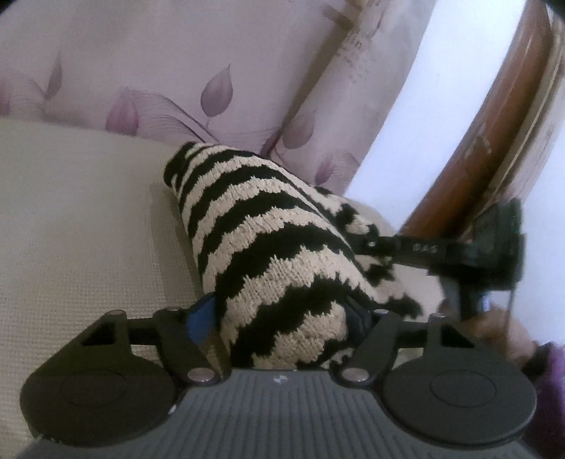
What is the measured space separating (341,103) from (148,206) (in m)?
0.383

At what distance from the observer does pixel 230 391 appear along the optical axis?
0.179 feet

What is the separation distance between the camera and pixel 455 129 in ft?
2.222

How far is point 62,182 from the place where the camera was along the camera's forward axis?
190 mm

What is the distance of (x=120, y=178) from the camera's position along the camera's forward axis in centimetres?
24.7

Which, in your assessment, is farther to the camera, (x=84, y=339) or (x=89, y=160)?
(x=89, y=160)

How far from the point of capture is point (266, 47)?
0.340 m

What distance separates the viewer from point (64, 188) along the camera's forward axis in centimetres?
18.7

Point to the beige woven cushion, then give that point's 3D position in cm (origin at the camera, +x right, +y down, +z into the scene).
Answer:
(78,226), at (-16.4, -0.6, 17.0)

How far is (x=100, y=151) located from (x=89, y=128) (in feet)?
0.297

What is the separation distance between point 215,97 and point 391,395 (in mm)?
435

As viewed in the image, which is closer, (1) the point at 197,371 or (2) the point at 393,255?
(1) the point at 197,371

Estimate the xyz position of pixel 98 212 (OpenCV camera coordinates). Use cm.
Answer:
(-16.0, -1.9, 19.4)

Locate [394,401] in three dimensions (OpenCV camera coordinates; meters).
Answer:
(0.027, 0.039, 0.047)

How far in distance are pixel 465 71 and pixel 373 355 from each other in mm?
874

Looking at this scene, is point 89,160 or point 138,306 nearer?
point 138,306

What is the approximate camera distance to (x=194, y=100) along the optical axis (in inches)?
14.28

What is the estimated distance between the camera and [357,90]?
433mm
